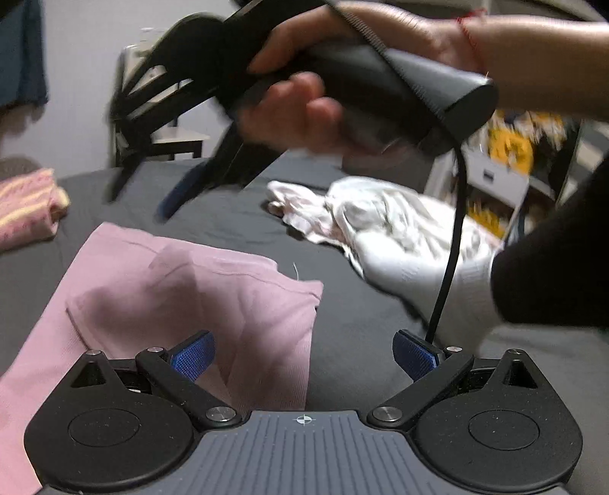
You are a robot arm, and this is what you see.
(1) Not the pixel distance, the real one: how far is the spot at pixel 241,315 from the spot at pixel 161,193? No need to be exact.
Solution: Just about 31 centimeters.
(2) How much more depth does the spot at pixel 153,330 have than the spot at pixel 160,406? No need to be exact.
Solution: 15 centimeters farther.
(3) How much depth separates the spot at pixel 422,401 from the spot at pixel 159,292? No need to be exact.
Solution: About 18 centimeters.
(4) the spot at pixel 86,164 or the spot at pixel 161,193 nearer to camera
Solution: The spot at pixel 161,193 sits closer.
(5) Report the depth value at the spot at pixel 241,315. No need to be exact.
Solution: Somewhere near 25 centimeters.
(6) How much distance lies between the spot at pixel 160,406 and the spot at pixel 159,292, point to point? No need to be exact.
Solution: About 21 centimeters, straight-line.
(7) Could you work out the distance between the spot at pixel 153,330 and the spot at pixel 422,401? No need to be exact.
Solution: 21 centimeters or so.
